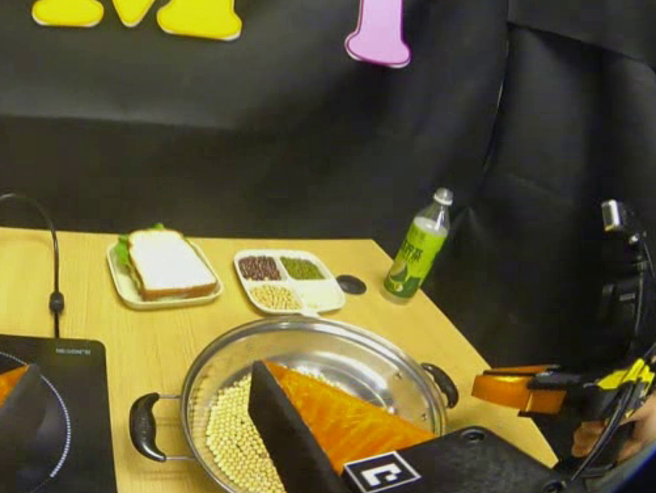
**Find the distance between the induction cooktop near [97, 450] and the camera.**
about 266 mm

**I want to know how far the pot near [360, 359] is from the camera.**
about 483 mm

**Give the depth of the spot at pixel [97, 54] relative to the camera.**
about 533 mm

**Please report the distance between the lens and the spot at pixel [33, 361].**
about 305 mm

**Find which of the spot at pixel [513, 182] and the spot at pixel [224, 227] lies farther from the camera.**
the spot at pixel [513, 182]

